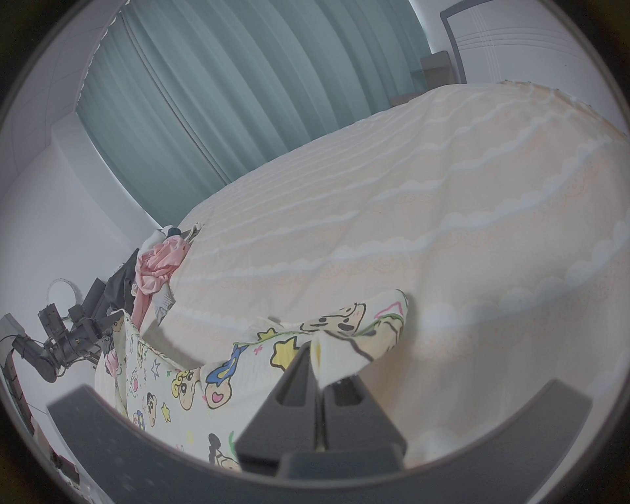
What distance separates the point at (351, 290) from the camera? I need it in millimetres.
141 mm, roughly.
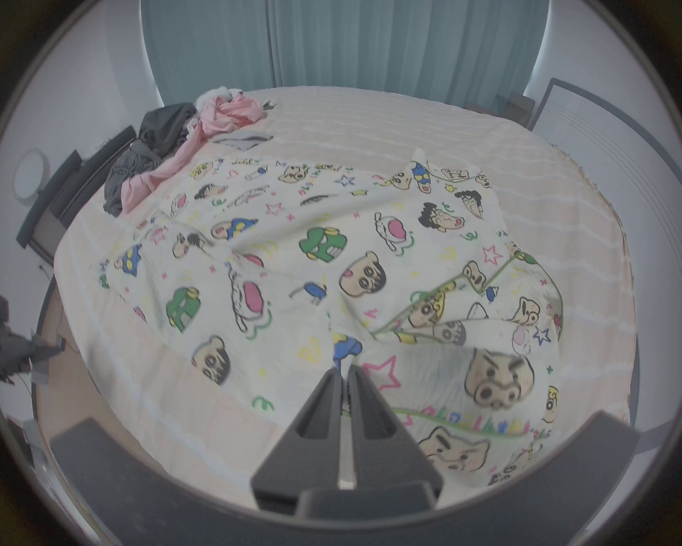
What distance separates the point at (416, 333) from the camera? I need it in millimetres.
143 mm, roughly.
